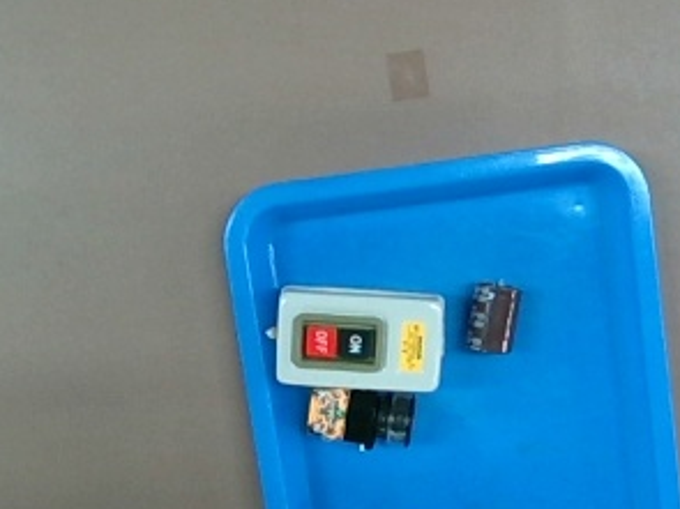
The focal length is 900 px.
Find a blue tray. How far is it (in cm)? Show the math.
Location: (535, 482)
Endpoints: (257, 445), (669, 391)
Apparent size = √((669 - 257)² + (445 - 391)²) = 416 px
True size ≈ 25.9 cm
Distance from the camera = focal length × true size / apparent size = 900 × 25.9 / 416 = 56.0 cm
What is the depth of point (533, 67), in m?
0.561
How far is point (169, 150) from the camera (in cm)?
56.2
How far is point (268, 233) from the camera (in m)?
0.561
